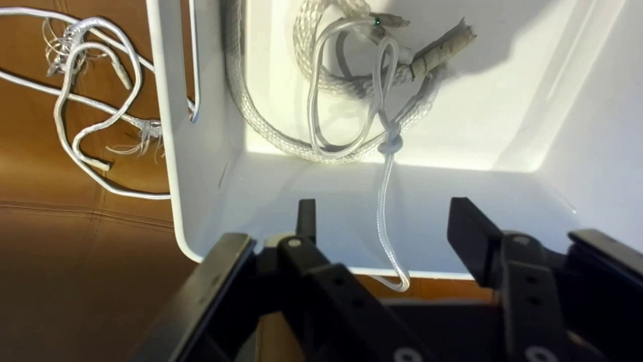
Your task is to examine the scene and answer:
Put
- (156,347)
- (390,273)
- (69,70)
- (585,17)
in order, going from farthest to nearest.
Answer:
(69,70) → (585,17) → (390,273) → (156,347)

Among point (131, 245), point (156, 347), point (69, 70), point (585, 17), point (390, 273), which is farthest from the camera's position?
point (131, 245)

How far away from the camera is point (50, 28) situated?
1.197ft

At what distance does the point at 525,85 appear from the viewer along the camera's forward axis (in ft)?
1.227

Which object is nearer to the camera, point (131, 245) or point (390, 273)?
point (390, 273)

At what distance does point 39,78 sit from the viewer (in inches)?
15.40

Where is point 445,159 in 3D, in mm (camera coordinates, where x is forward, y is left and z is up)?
(416, -141, 25)

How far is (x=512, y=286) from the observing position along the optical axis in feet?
0.297

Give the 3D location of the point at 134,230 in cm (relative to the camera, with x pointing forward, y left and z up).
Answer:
(45.2, 22.8, -6.0)

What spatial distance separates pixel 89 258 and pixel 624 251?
1.586 feet

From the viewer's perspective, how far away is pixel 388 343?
71 millimetres

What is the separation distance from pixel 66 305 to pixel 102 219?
109mm

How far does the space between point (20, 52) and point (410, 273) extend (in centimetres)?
43.9

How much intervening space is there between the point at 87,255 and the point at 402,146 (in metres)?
0.383

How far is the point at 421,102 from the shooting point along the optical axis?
0.374 metres

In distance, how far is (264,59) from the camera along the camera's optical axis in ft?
1.174

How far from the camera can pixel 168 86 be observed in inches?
8.21

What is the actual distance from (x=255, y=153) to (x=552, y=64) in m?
0.313

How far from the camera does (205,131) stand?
0.957ft

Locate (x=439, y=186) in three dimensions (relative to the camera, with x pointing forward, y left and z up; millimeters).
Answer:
(395, -127, -6)

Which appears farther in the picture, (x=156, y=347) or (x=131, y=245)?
(x=131, y=245)

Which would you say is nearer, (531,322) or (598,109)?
(531,322)

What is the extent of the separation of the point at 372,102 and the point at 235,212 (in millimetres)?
175
